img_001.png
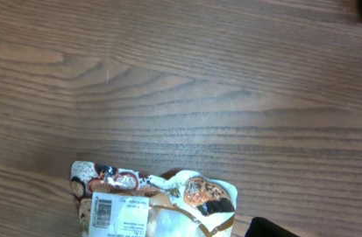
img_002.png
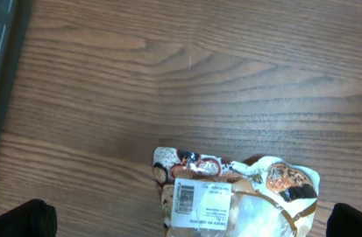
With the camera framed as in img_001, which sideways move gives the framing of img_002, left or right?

left

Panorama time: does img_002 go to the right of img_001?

no

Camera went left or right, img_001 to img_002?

left

